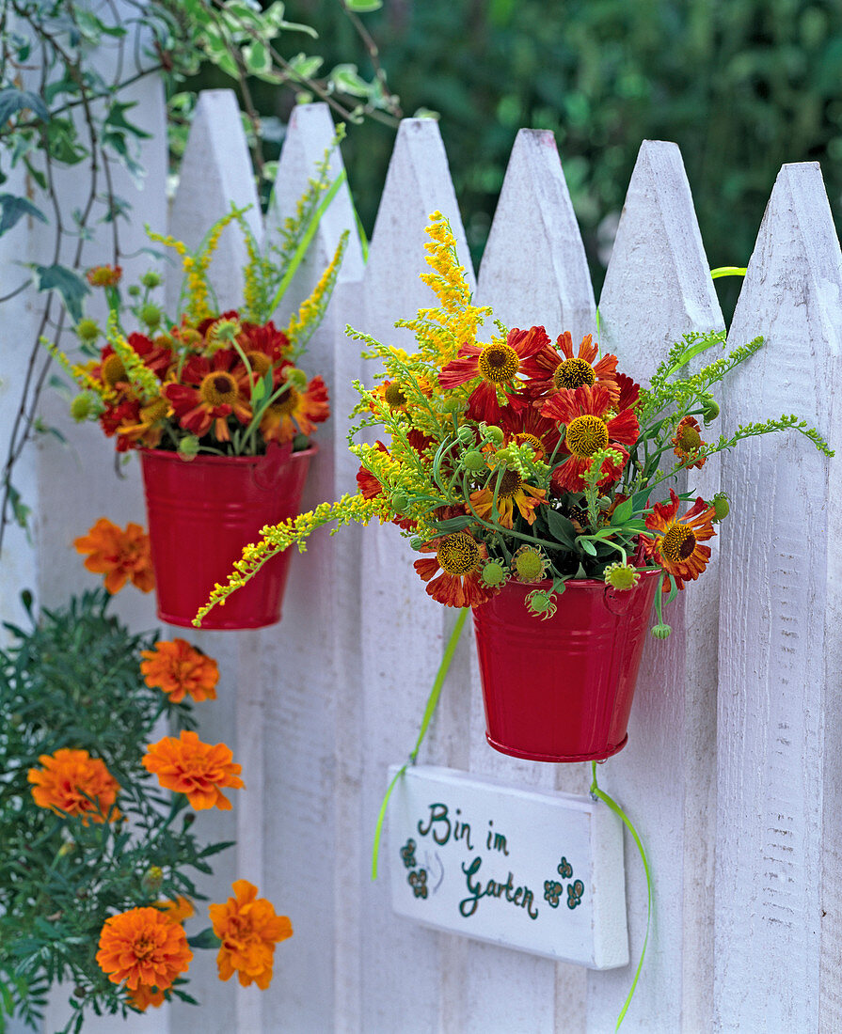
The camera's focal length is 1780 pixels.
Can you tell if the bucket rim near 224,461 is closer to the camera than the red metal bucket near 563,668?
No.
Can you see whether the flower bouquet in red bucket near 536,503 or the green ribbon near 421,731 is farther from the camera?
The green ribbon.
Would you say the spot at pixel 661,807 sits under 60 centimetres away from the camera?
No.
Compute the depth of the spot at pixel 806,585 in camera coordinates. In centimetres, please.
100.6 centimetres.
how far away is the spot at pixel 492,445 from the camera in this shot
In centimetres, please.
96.8 centimetres.
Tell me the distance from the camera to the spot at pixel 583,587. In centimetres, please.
97.4 centimetres.
